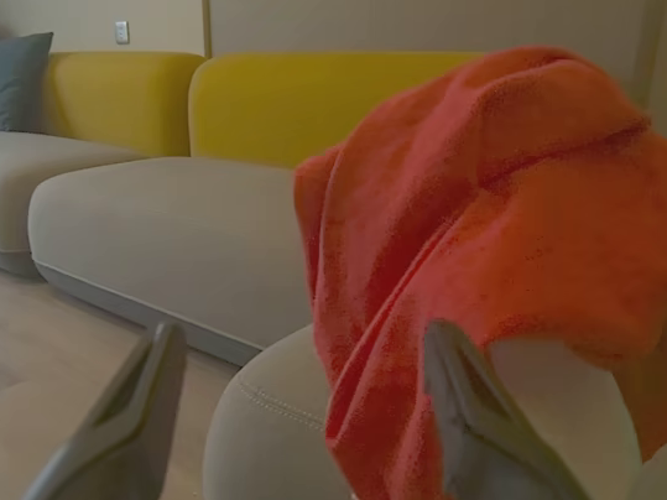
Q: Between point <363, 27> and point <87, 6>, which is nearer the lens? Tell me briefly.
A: Point <363, 27> is closer.
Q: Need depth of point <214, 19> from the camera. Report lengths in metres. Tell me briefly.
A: Close to 2.25m.
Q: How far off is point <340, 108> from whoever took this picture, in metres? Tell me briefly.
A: Around 1.65m.
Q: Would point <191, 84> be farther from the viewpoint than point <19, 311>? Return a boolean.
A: True
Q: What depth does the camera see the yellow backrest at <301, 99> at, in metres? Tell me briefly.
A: Close to 1.72m.
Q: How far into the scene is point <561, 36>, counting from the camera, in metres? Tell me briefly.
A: Close to 1.57m.
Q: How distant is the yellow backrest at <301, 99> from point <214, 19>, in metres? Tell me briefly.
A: About 0.77m apart.
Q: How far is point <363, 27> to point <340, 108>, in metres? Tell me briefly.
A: approx 0.40m
